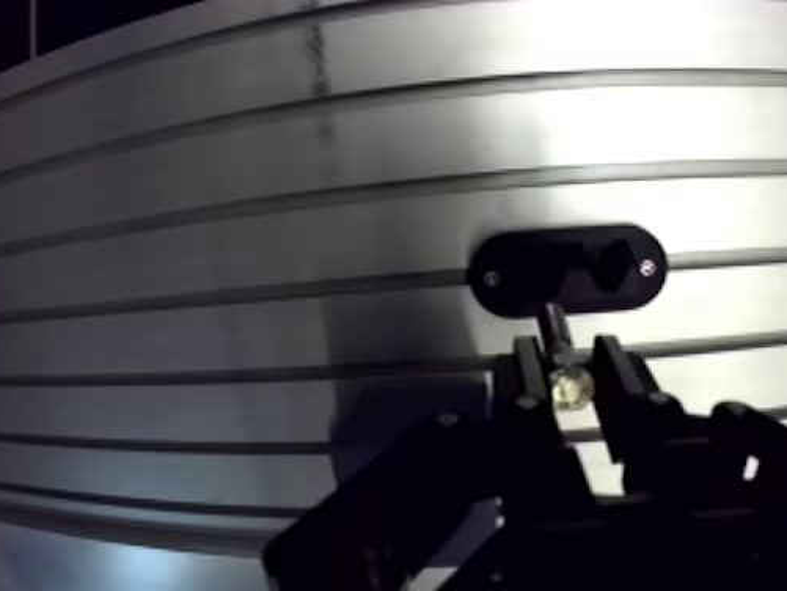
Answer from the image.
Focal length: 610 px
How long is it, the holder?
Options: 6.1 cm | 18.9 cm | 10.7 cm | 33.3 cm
10.7 cm
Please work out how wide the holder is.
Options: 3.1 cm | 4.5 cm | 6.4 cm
4.5 cm
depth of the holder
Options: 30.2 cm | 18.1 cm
30.2 cm
